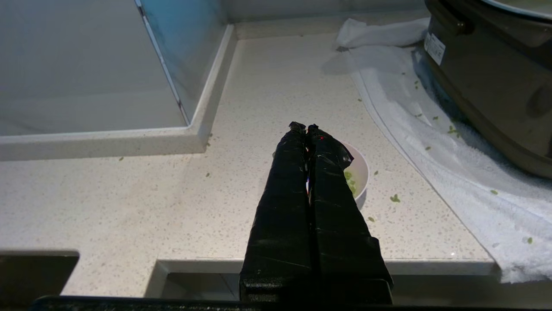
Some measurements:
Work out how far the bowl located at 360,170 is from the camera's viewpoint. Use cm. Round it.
approximately 36 cm

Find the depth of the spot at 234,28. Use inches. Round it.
approximately 28 in

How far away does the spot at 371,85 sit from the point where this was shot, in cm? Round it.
approximately 53 cm

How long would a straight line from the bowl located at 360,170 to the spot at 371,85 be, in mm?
approximately 239 mm

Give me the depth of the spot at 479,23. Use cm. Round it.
approximately 34 cm

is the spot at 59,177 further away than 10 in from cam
yes

